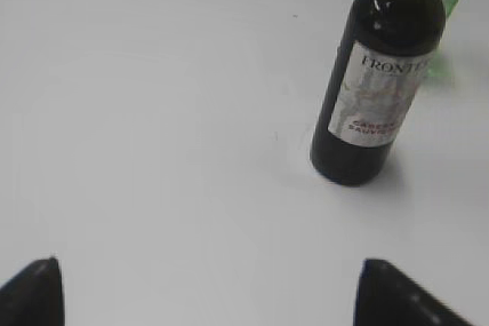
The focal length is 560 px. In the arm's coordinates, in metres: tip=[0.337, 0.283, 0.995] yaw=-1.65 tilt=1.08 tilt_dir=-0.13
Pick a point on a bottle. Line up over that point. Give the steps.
Bottle: pixel (394, 28)
Spot straight below the gripper: below the picture
Offset right in the picture: about 0.125 m
Offset up in the picture: about 0.231 m
Picture right, in the arm's axes = (cos(yaw), sin(yaw)) = (cos(-1.65), sin(-1.65)) = (-0.079, -0.997)
Picture up, in the arm's axes = (-sin(yaw), cos(yaw)) = (0.997, -0.079)
Move = offset right * picture right + offset up * picture up = 0.125 * (-0.079, -0.997) + 0.231 * (0.997, -0.079) = (0.220, -0.143) m
New position = tip + move = (0.337, 0.283) + (0.220, -0.143) = (0.557, 0.140) m
Length of the move = sqrt(0.220^2 + (-0.143)^2) = 0.262 m
Lined up before the move (within 0.02 m)? 0.262 >= 0.02, so no
